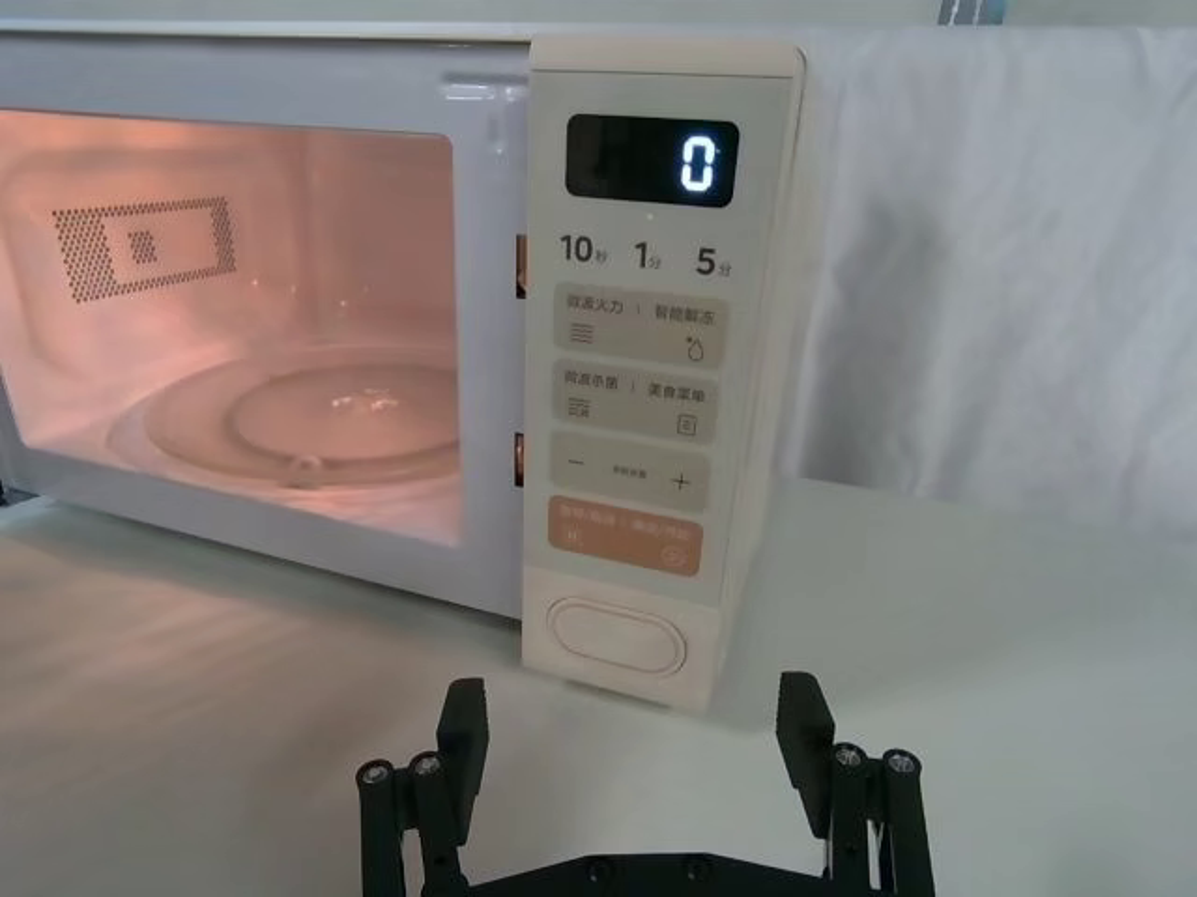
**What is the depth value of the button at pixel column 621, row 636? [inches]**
Approximately 11.4 in

